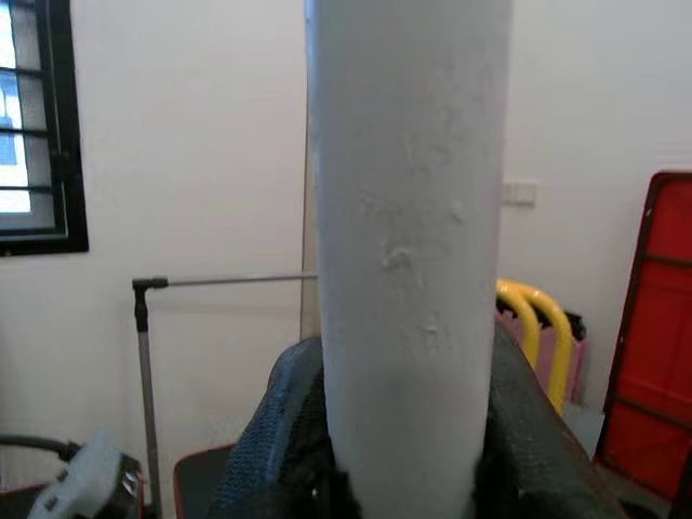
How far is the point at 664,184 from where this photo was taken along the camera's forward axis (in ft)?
3.493

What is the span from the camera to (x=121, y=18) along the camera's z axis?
87.0cm

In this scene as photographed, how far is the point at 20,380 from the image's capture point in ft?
2.881

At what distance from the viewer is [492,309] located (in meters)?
0.064

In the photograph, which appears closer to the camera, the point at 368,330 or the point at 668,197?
the point at 368,330

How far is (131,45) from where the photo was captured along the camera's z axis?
0.886 metres

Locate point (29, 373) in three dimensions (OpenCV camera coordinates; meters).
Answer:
(-0.641, 0.241, 0.887)

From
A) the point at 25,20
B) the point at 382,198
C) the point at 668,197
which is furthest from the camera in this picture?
the point at 668,197

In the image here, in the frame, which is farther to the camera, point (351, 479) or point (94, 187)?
point (94, 187)

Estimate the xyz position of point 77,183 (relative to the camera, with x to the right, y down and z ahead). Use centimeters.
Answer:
(-54.7, -14.4, 89.1)

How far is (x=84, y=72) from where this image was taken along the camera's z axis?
0.861 m

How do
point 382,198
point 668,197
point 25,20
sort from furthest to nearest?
point 668,197 > point 25,20 > point 382,198

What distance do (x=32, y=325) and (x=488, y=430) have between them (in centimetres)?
104.8

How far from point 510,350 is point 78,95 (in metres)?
1.019

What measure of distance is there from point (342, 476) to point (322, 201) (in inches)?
1.54

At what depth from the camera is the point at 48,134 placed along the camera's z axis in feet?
2.820

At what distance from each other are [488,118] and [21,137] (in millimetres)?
1036

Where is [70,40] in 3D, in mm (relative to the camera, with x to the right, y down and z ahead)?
(-531, -411, 845)

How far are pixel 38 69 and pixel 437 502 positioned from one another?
1055 mm

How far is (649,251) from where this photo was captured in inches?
43.48

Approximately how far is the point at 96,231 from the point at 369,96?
1014 mm

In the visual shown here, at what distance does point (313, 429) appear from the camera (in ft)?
0.205

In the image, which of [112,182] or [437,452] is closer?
[437,452]
